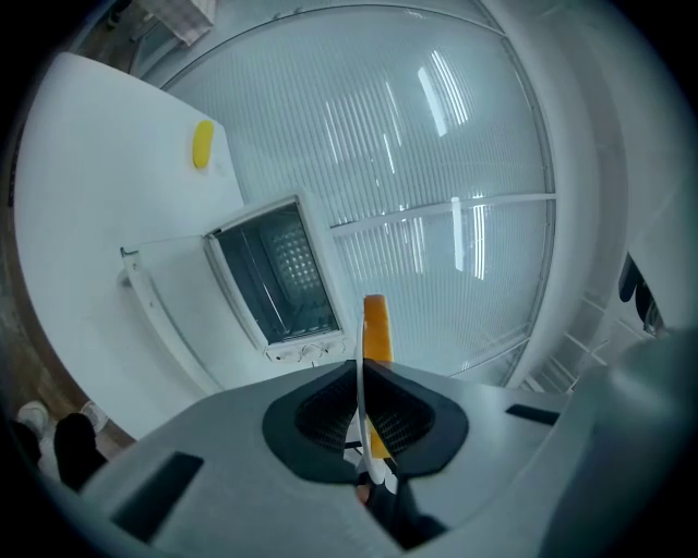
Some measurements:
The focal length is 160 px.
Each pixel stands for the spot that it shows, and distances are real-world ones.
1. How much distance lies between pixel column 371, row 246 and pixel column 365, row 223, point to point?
89 millimetres
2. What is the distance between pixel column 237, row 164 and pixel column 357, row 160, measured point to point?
438 millimetres
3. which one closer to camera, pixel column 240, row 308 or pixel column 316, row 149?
pixel column 240, row 308
